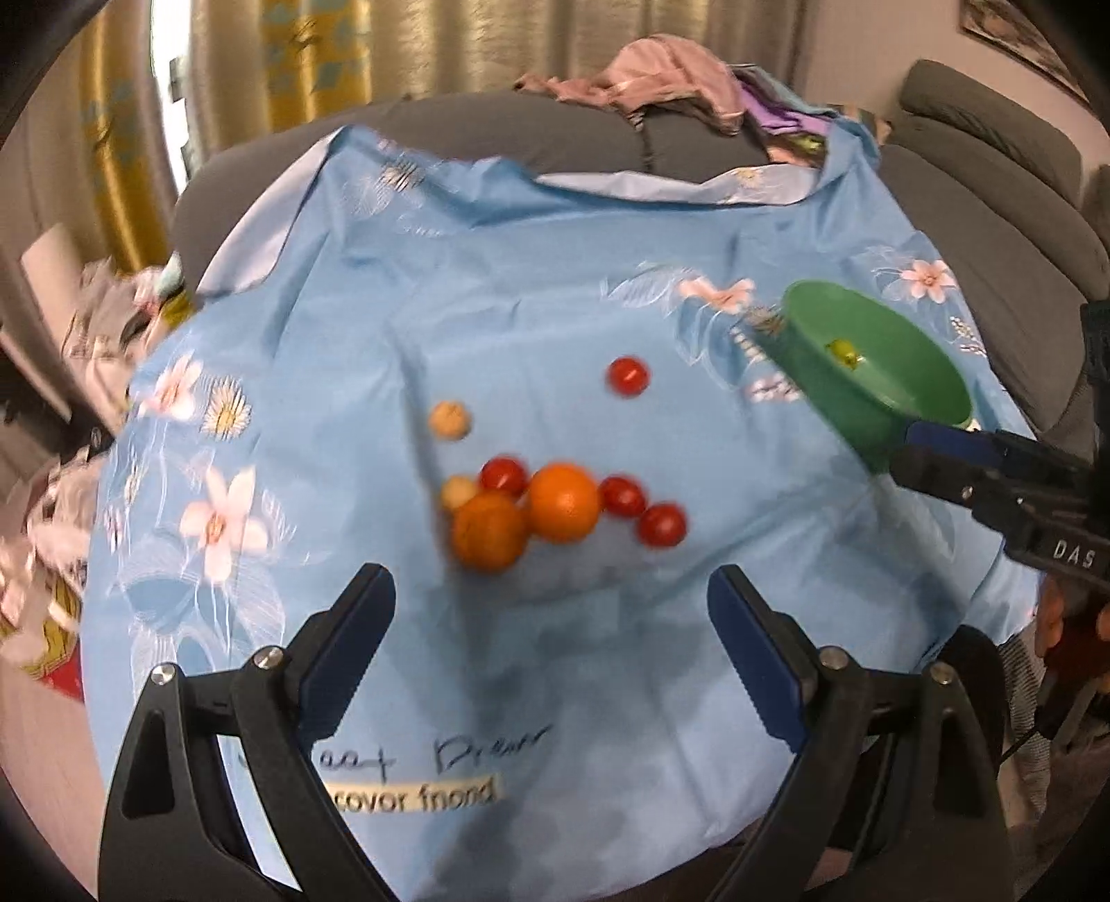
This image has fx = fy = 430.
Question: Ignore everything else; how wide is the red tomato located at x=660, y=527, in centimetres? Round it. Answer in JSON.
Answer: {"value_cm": 3}

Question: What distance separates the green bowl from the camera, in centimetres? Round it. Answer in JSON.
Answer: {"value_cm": 35}

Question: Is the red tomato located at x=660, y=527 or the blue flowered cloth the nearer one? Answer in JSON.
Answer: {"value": "blue flowered cloth"}

